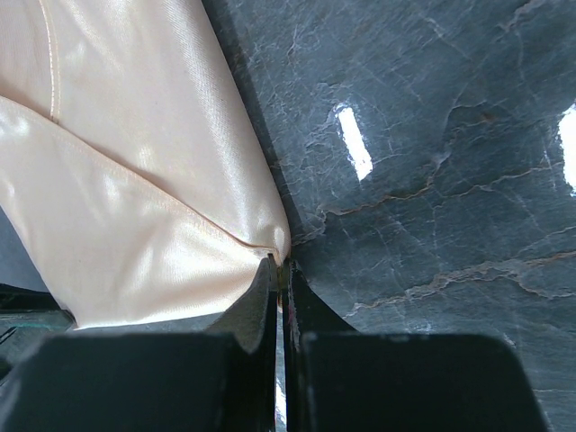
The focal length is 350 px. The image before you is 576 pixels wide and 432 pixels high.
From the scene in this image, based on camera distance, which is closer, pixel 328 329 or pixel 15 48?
pixel 328 329

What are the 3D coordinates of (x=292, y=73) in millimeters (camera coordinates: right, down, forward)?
(2, -49, 119)

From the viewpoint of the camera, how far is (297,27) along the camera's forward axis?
112 millimetres

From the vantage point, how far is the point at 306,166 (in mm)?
131

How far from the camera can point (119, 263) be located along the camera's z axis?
0.686 ft

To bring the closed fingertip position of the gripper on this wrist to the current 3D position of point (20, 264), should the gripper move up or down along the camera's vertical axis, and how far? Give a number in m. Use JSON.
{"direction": "down", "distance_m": 0.022}

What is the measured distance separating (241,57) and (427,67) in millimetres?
64

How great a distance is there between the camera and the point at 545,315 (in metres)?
0.11

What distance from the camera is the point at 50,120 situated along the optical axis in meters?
0.20

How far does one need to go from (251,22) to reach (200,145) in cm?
5.0

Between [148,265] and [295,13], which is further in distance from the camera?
[148,265]

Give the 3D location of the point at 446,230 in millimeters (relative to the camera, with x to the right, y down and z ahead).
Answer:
(53, 5, 115)

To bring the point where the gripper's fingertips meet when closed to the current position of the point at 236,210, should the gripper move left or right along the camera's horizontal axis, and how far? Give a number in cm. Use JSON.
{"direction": "left", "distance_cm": 1.9}

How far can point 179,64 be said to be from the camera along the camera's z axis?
0.13 metres

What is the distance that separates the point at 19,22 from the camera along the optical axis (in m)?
0.18

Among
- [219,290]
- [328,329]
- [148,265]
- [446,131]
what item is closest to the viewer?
[328,329]

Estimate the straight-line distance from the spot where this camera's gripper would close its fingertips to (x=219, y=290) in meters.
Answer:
0.04

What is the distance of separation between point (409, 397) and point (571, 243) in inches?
3.87

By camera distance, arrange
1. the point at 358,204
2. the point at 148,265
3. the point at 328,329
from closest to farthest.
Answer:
the point at 328,329
the point at 358,204
the point at 148,265

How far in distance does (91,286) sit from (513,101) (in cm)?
25.4

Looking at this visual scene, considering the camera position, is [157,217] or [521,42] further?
[157,217]

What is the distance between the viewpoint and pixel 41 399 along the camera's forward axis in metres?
0.03

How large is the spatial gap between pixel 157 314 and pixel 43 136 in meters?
0.12

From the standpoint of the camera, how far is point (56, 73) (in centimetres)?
17.8

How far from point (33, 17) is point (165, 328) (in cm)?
18.0

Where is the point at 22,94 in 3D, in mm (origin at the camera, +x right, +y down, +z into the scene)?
(-153, -71, 201)

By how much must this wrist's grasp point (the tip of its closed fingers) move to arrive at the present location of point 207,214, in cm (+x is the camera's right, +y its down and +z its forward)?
(-3.3, -2.2, 0.8)
